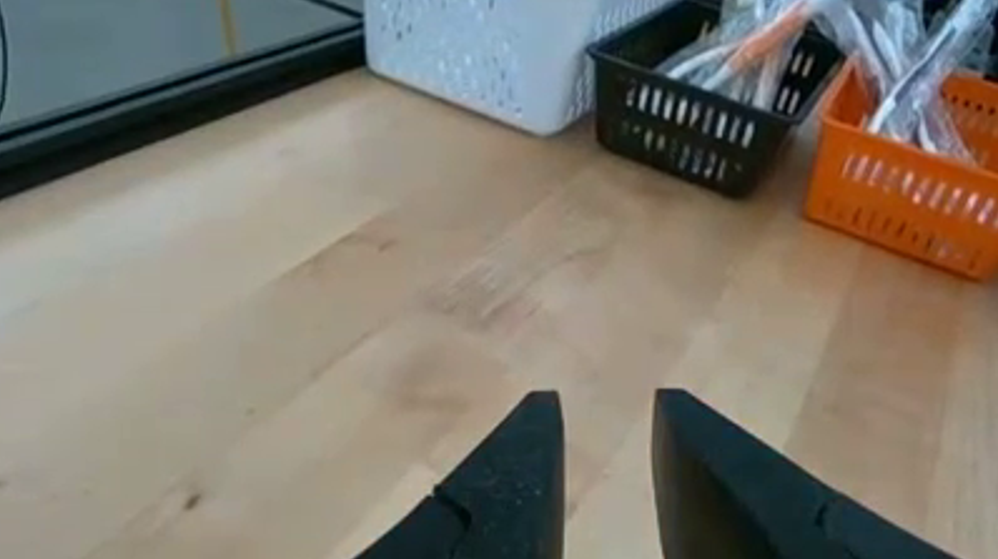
The three-part move needed to put the fingertips on the white basket at (480, 33) is 1.4 inches to the left, 1.2 inches up and 13.2 inches forward.
To line the gripper up with the black basket at (680, 129), it needs to move 2.5 inches to the right.
Ignoring sideways offset, the black basket at (680, 129) is ahead of the fingertips along the approach axis by 12.1 inches.
The arm's lateral step to align the jaws with the orange basket at (941, 209) is 7.0 inches to the right.
